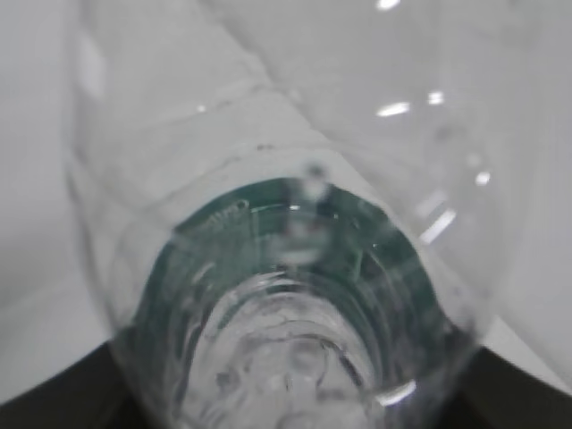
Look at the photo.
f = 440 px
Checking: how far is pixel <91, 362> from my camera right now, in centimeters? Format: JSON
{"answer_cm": 8}
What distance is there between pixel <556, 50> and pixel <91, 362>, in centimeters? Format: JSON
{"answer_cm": 40}
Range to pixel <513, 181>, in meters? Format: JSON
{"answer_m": 0.42}
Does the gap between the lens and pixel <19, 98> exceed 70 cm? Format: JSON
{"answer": false}
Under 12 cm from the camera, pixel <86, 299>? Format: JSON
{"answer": false}
